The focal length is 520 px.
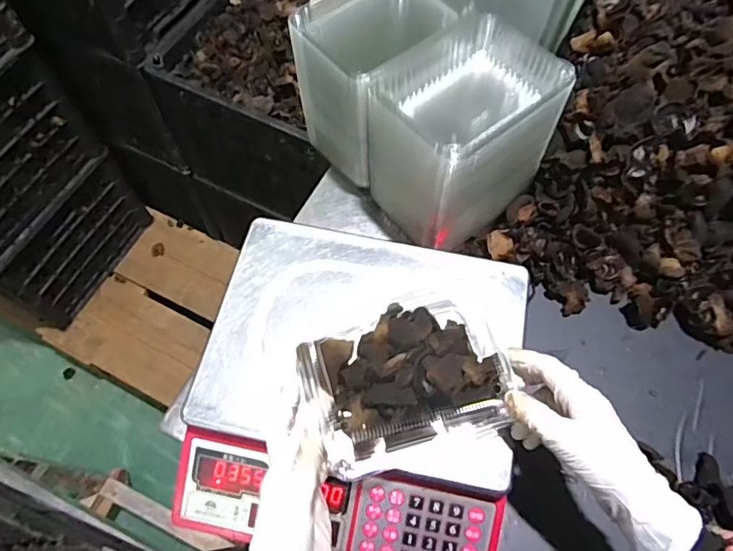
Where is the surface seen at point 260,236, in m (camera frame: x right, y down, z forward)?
(-0.113, -0.041, 0.554)

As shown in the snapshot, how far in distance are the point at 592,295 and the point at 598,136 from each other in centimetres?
18.8

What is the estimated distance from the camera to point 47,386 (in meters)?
1.34

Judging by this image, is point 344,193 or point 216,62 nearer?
point 344,193

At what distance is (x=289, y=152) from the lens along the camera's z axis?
35.44 inches

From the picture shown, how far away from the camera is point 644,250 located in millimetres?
603

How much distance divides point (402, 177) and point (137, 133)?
2.366 feet

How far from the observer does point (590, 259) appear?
2.022ft

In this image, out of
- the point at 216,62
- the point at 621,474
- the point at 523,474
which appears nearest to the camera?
the point at 621,474

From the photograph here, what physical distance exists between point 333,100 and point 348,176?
110mm

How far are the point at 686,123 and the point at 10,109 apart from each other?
3.381ft

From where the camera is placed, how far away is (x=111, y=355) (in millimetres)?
1258

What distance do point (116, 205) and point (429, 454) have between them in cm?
104.6

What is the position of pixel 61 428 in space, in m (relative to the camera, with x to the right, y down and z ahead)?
(-0.759, 0.382, 1.299)

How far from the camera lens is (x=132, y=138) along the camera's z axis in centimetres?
108.4

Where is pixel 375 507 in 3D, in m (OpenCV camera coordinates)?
(0.008, 0.211, 0.474)

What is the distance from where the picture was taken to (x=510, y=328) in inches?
19.73

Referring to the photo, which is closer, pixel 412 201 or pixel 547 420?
pixel 547 420

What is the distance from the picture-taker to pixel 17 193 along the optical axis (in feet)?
3.23

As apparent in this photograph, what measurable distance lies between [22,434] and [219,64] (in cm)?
104.3

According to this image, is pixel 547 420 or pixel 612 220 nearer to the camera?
pixel 547 420

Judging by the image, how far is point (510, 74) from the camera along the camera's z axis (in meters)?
0.56

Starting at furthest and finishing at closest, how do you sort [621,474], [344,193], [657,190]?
[344,193] > [657,190] > [621,474]
